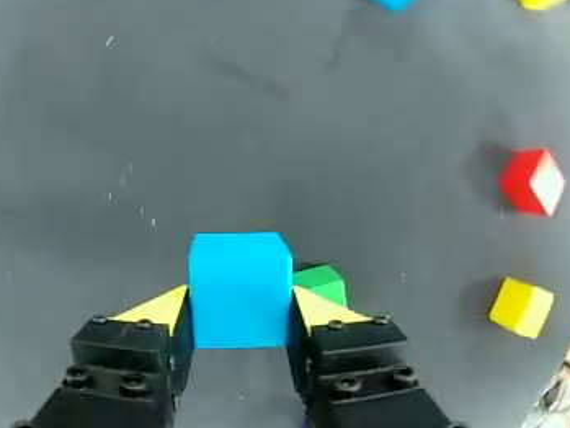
Out of the light blue cube at x=240, y=288 and point x=381, y=185, the one further from the camera is point x=381, y=185.
The Euclidean distance from the light blue cube at x=240, y=288 to point x=306, y=74 measures 12.0 centimetres.
The camera sees point x=306, y=74 at a depth of 17.1 centimetres.
The camera depth at point x=237, y=28 is 16.4 centimetres.
In camera coordinates, point x=172, y=4 has a depth of 15.7 centimetres.
The direct distance between point x=237, y=28 and point x=172, y=4 works out to 4.1 centimetres.
The vector from point x=381, y=185 to point x=242, y=138 has a length of 7.9 centimetres.
